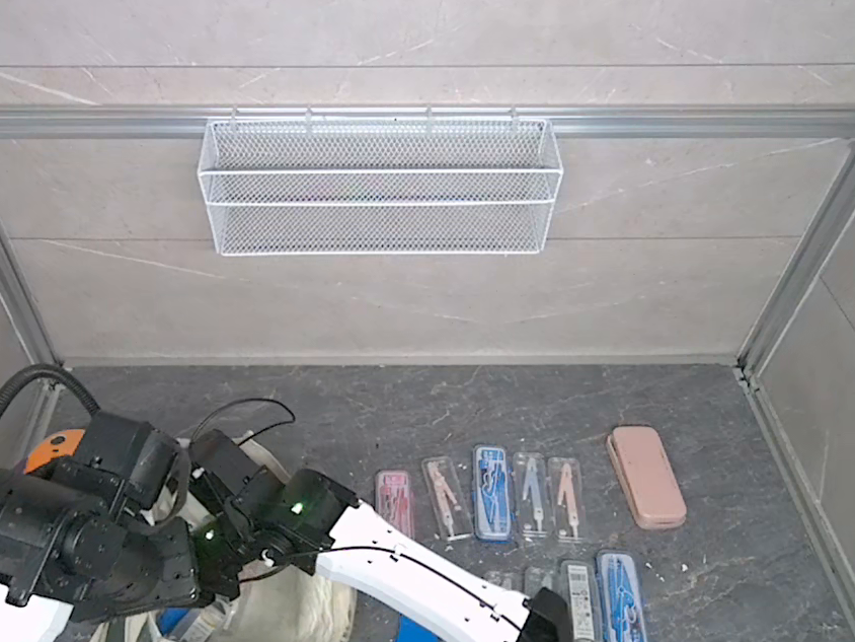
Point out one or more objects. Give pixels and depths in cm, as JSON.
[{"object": "clear case pink compass", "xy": [454, 513], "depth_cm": 102.8}, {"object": "white wire mesh basket", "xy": [251, 173], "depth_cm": 92.5}, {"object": "pink glasses case", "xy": [648, 477], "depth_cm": 106.3}]
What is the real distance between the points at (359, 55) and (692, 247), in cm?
56.8
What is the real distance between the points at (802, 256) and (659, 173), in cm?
27.2
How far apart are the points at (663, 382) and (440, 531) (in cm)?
47.9
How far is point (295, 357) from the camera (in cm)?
126.1
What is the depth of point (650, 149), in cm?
98.9
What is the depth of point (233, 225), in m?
0.990
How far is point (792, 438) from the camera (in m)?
1.193
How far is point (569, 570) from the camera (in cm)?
97.2
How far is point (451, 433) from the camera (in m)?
1.142
